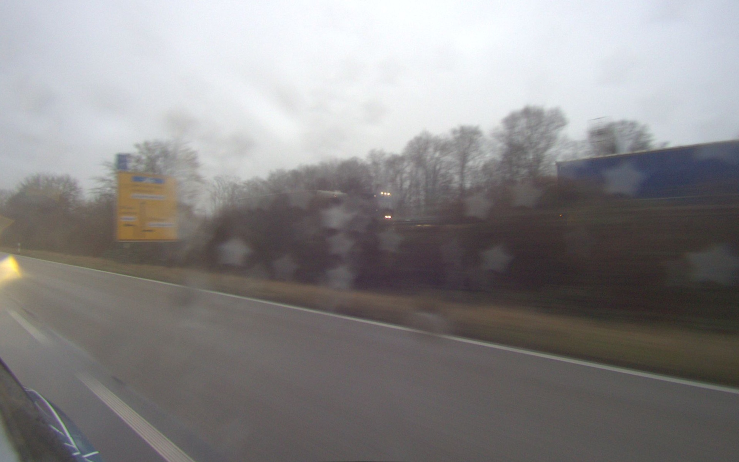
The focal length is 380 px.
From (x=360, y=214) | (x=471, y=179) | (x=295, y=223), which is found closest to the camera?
(x=471, y=179)

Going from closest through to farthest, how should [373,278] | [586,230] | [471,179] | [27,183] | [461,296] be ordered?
[586,230], [461,296], [471,179], [373,278], [27,183]

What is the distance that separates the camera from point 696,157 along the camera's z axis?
18.5 metres

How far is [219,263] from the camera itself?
20.6 metres

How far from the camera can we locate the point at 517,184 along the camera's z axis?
1357 cm

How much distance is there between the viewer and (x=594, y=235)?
9265 millimetres

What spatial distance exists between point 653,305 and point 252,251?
15261 millimetres

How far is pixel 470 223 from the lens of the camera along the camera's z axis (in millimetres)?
11474

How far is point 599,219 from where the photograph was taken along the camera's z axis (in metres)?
8.81

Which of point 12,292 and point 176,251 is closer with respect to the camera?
point 12,292

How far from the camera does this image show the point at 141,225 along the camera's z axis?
71.2 ft

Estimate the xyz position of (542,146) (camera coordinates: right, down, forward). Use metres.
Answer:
(10.70, -4.84, 22.99)

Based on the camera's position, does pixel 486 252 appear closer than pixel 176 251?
Yes

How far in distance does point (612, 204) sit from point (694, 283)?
13.0 feet

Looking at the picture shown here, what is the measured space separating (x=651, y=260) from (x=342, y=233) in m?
10.8

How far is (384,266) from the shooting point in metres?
12.4

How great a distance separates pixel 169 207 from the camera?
2273 cm

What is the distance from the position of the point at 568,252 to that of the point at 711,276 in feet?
8.50

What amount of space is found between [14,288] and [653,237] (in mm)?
17671

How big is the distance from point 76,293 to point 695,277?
580 inches

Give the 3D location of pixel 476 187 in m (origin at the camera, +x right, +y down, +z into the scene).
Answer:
(3.50, -1.26, 11.94)

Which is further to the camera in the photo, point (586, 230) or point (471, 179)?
point (471, 179)

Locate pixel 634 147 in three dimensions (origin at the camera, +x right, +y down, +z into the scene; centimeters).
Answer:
(1411, -419, 2005)
